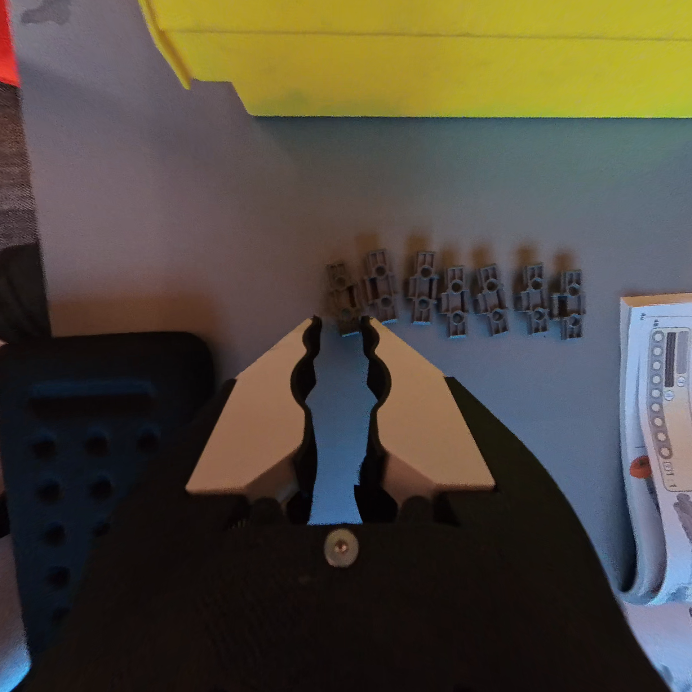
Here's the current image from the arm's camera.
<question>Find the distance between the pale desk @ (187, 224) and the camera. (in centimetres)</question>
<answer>15.0</answer>
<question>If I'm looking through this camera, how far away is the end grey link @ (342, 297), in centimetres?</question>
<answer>15.2</answer>
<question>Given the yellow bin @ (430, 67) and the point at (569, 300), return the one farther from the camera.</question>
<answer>point at (569, 300)</answer>
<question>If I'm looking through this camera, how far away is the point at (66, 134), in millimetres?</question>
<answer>143</answer>
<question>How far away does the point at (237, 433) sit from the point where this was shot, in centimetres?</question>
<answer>7.6</answer>
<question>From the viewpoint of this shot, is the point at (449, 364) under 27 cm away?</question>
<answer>Yes</answer>
